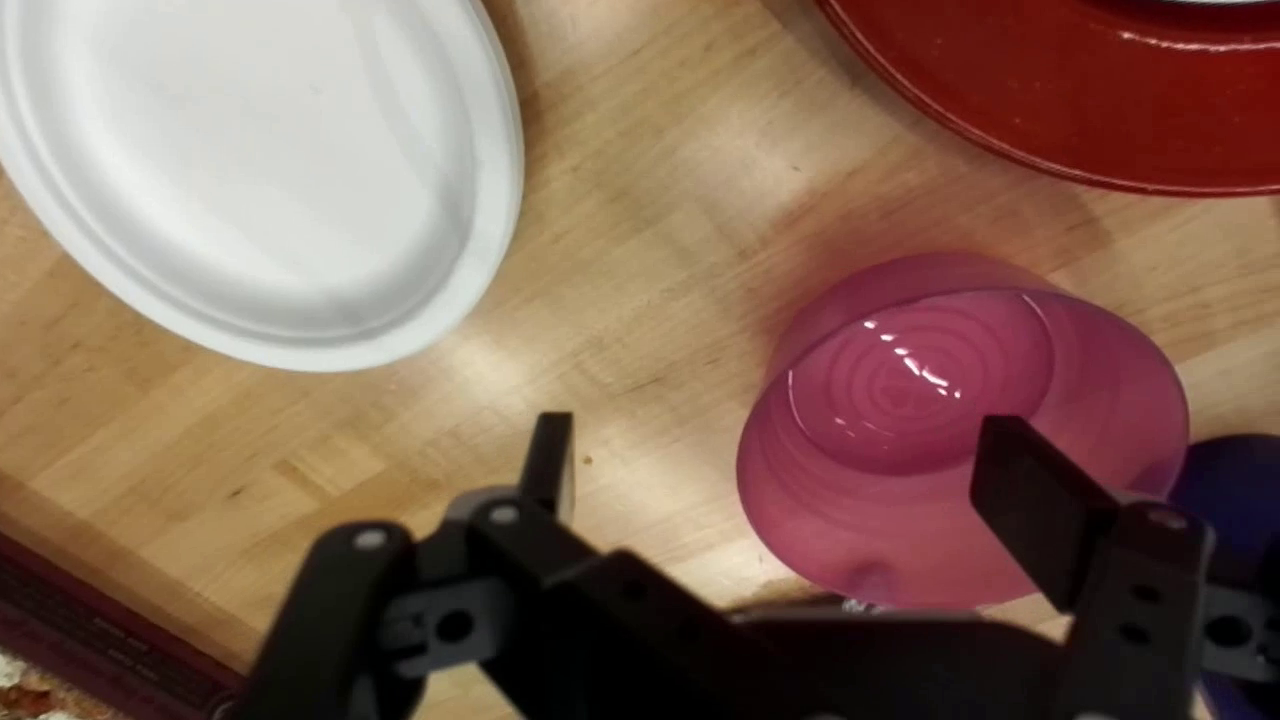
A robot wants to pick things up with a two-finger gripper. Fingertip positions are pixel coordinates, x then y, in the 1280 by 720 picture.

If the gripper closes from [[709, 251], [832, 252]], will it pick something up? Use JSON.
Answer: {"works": false, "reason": "finger_hits_object"}

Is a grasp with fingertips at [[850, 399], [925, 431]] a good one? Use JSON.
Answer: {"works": false, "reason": "misses"}

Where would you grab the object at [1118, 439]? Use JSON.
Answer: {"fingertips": [[714, 462], [810, 435]]}

